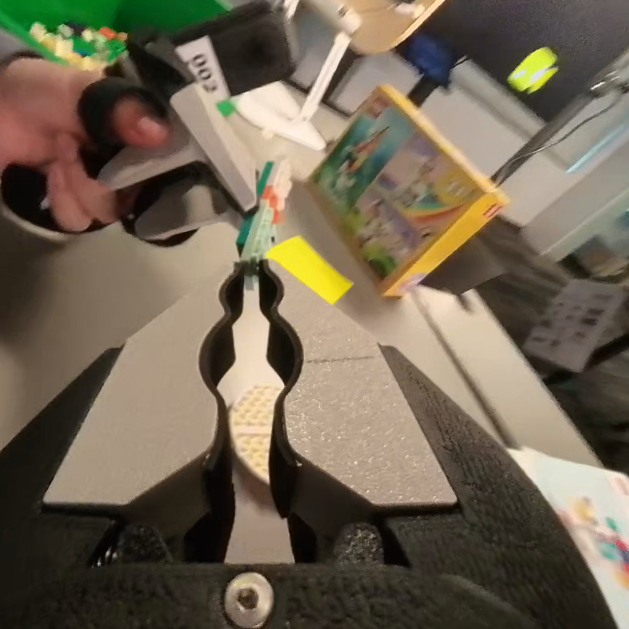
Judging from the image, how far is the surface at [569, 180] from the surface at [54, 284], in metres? Best guess: 5.628m.
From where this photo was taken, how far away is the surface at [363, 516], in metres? 0.066m or so.
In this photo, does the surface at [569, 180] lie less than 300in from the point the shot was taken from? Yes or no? Yes.
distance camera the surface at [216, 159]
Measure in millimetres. The camera is 157mm from the surface at [216, 159].
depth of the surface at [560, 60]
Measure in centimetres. Roughly 190.3cm from the viewpoint.
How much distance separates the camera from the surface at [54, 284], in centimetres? The depth is 22.7cm.
